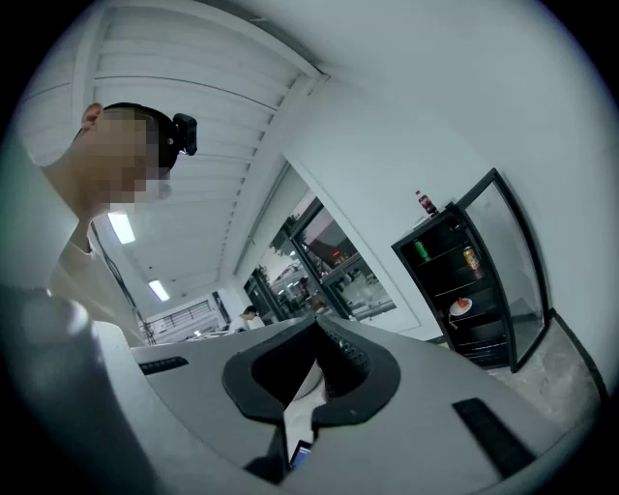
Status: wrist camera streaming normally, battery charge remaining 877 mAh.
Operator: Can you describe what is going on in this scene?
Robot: A wide, fisheye view shows a white room with large windows and a small black fridge standing open, with a few drinks and other items in and on it. A person wearing a head-mounted device is close by on the left, and someone else is further back. Part of the gripper fills the bottom of the picture.
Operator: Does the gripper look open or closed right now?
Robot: The gripper's jaws look closed or nearly so, meeting at the tips.
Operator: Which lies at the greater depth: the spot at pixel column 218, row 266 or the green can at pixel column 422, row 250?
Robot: the spot at pixel column 218, row 266
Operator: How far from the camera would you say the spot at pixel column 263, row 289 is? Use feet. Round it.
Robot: approx. 10ft
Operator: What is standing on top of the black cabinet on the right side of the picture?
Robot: A bottle of dark drink with a red label
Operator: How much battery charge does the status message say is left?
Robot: 877 mAh
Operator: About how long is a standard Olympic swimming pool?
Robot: An Olympic swimming pool is 50 metres long.
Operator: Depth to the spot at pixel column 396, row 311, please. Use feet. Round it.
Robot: approx. 4ft
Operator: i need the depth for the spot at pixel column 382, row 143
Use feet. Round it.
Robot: approx. 3ft
